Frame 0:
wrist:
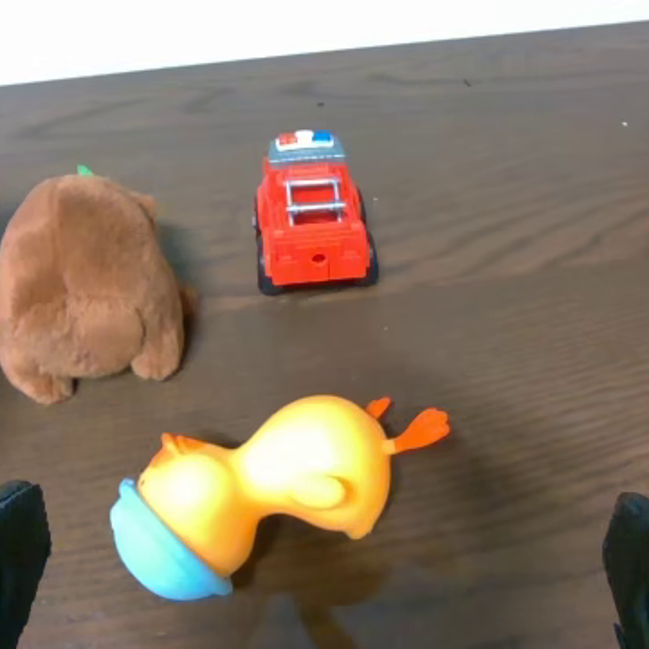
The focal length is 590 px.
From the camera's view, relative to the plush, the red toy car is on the right.
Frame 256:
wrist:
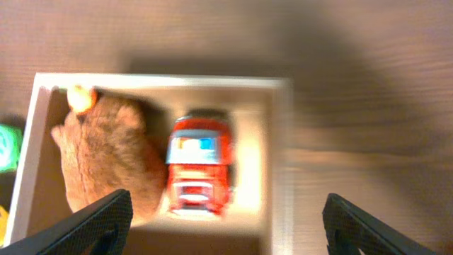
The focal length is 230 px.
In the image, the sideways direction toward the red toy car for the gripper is left.
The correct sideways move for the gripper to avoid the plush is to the right.
